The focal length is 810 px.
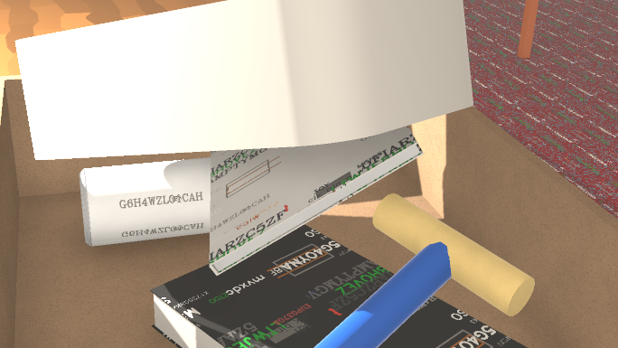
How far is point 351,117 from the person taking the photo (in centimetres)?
45.1

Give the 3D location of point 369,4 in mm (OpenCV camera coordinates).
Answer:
(35, -97, 460)

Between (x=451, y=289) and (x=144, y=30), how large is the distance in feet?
1.066

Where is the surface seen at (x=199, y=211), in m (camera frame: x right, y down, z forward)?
(-0.093, 0.032, 0.689)

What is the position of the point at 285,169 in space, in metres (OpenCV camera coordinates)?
(-0.017, -0.003, 0.593)

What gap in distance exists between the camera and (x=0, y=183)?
1.933 ft

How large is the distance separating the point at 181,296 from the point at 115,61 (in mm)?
174

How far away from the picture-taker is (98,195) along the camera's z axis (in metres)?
0.666

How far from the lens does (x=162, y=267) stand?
0.676m

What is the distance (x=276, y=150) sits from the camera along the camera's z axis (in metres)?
0.631

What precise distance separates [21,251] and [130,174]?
0.371 ft

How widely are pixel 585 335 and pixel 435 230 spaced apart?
5.72 inches

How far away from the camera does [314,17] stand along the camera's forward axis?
44.0 centimetres

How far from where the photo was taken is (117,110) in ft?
1.742

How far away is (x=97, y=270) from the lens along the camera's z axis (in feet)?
2.191

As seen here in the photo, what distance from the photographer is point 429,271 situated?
49.4 cm
